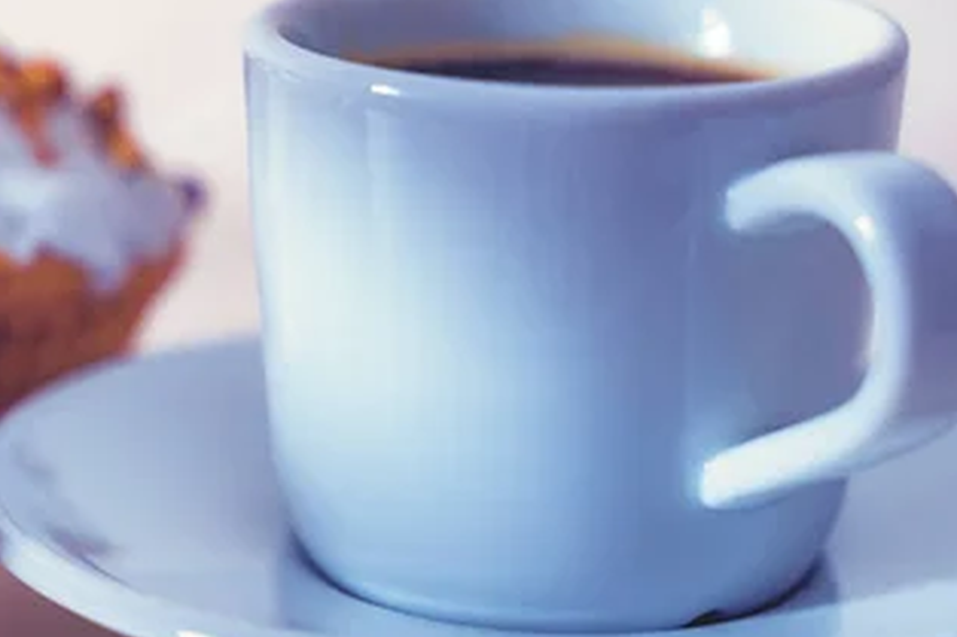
**Question:** Distance of the white ceramic cup located at 595,297 from the lens?
a) 0.667 metres
b) 0.426 metres
c) 1.045 metres
d) 0.272 metres
**Answer:** b

**Question:** The cup rim located at 574,96 — depth?
a) 1.374 metres
b) 2.481 metres
c) 0.421 metres
d) 0.761 metres
**Answer:** c

**Question:** How far away does the spot at 818,531 sit from the point where this was shot?
a) 0.203 metres
b) 0.446 metres
**Answer:** b

**Question:** Range to the spot at 321,476?
a) 0.450 metres
b) 0.914 metres
**Answer:** a

**Question:** i need the depth for the spot at 711,397
a) 0.430 metres
b) 0.236 metres
c) 0.782 metres
d) 0.130 metres
**Answer:** a

